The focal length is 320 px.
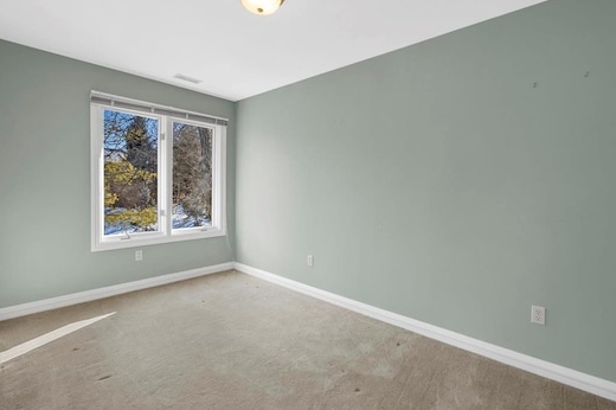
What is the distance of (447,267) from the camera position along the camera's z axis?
2634mm

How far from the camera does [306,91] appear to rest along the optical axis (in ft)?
12.2

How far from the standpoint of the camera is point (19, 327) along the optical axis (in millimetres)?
2874

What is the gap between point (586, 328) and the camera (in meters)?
2.02

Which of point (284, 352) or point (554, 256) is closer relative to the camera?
point (554, 256)

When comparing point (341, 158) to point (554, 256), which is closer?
point (554, 256)

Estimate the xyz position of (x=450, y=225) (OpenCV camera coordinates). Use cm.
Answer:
(116, 16, 260)

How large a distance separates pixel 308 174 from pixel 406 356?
2089mm

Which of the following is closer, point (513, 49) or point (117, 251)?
point (513, 49)

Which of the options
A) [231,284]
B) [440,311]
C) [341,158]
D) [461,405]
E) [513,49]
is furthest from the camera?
[231,284]

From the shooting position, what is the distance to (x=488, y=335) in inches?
95.7

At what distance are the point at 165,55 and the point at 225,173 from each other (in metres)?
1.81

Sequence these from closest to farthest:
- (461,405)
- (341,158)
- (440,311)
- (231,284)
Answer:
(461,405) → (440,311) → (341,158) → (231,284)

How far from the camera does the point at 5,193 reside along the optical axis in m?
2.97

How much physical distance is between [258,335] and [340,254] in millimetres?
1168

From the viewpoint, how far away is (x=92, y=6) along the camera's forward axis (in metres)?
2.32

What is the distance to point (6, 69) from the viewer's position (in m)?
2.92

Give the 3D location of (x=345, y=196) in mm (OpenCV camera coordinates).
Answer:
(395, -98, 3375)

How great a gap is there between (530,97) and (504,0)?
0.68 m

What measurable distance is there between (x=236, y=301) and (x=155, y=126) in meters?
2.31

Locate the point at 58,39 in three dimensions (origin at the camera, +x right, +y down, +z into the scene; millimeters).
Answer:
(-2188, -1457, 2861)

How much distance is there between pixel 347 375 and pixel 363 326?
2.56 feet

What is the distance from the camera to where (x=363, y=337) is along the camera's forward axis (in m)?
2.76
